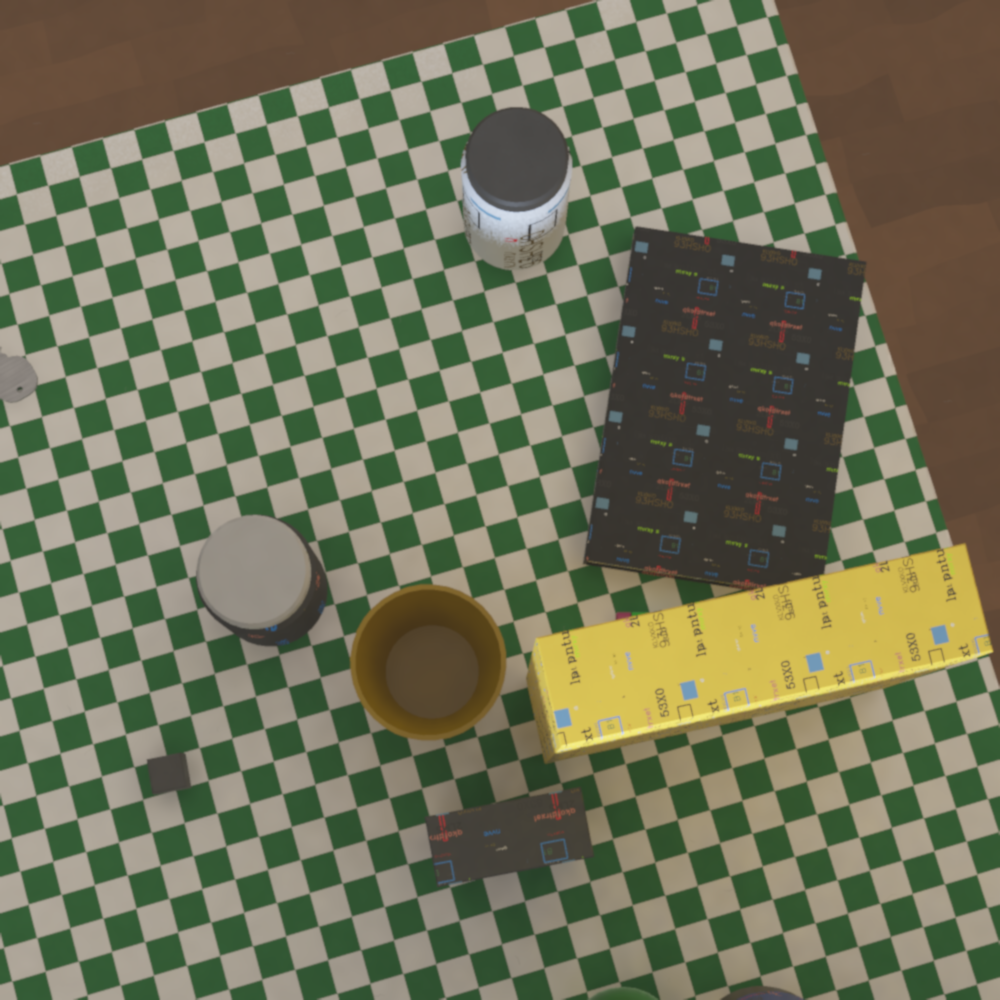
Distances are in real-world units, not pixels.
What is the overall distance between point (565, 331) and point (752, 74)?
20.6 centimetres

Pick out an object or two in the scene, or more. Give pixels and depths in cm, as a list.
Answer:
- jar [515,187]: 118.0 cm
- block [169,773]: 124.3 cm

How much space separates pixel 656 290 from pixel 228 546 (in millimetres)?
314

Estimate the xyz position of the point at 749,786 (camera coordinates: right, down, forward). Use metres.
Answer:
(0.151, 0.173, 1.264)

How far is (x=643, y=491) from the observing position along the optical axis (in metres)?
1.270

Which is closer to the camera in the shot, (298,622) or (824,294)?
(298,622)

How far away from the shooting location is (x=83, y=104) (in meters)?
2.171

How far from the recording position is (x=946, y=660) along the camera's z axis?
0.987 meters

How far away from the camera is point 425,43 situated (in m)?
2.183

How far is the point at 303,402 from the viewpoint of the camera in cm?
129.9

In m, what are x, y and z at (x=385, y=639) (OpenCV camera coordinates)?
(-0.068, 0.083, 1.248)

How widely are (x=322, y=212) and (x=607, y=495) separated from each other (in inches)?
10.08

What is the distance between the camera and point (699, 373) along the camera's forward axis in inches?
50.44

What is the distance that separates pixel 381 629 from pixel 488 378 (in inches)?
7.09

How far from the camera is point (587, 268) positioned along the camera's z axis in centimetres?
131.3

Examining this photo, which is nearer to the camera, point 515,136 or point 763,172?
point 515,136

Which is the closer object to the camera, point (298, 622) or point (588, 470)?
point (298, 622)

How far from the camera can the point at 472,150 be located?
1.183 metres
